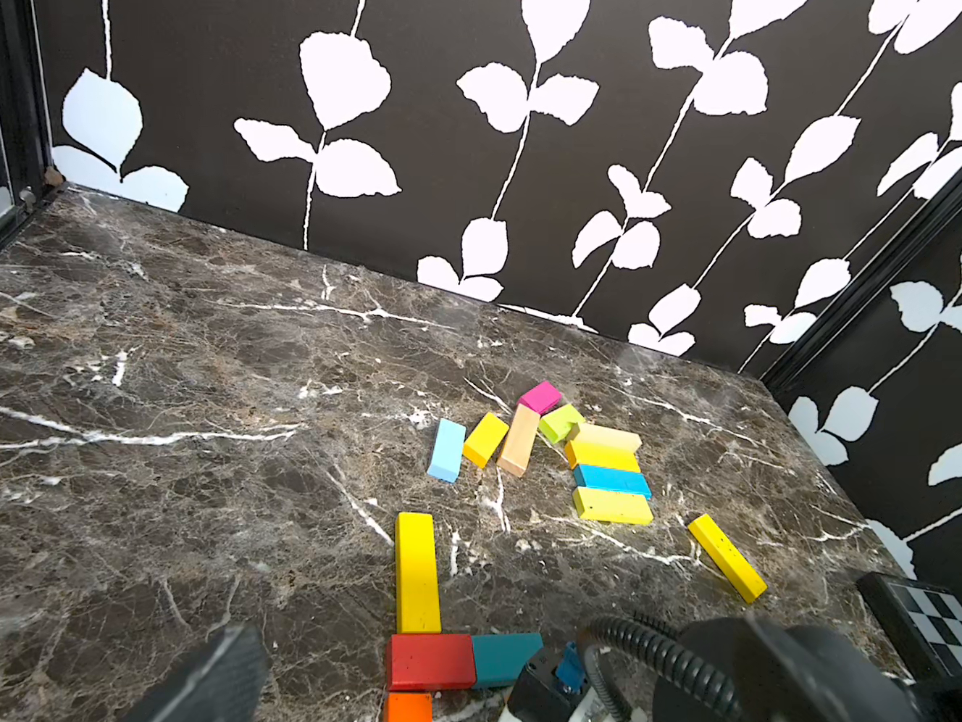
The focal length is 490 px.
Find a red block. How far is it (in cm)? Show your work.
Location: (426, 658)
Opposite edges: (387, 662), (474, 662)
Size in the image = 474 - 387 = 87 px
Physical size: about 6.1 cm
Distance = focal length * physical size / size in the image = 490 * 6.1 / 87 = 34.4 cm
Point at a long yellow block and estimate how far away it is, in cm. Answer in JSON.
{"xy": [706, 531], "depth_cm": 55.3}
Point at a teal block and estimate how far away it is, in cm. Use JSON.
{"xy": [595, 477], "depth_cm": 54.0}
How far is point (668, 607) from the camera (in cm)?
47.2
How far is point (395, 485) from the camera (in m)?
0.442
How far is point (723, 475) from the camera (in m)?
0.674
